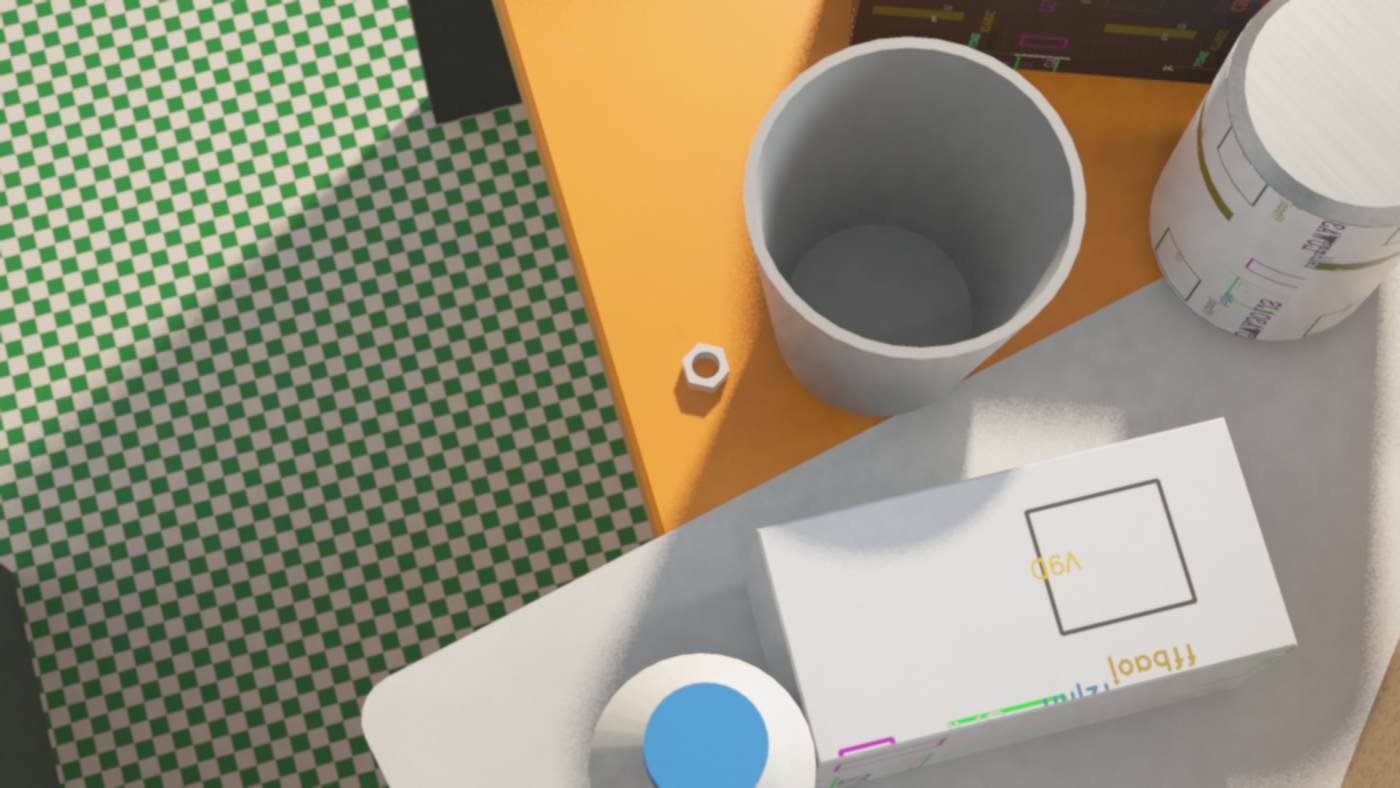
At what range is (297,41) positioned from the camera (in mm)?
1531

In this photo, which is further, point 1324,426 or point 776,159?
point 1324,426

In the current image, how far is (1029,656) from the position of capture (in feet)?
2.066

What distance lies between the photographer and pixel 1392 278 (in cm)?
73.9

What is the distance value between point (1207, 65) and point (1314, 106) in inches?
4.36

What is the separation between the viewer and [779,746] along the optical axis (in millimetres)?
583

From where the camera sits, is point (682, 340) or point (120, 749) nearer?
point (682, 340)

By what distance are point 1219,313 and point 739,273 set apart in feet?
0.484

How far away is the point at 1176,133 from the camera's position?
2.466 feet

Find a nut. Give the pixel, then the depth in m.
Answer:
[710, 354], 0.722 m

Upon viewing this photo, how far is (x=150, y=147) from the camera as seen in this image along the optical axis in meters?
1.508

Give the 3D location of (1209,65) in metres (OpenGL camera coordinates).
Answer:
(0.161, 0.104, -0.742)

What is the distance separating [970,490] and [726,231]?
0.458ft

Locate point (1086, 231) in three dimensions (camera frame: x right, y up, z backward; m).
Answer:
(0.122, 0.051, -0.741)

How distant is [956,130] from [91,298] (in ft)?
3.031

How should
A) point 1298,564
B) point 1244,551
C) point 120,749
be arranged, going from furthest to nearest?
point 120,749, point 1298,564, point 1244,551

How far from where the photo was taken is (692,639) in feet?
2.300

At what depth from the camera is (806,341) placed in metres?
0.650

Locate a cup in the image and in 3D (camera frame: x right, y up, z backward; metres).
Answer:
(908, 218), at (0.065, 0.054, -0.729)
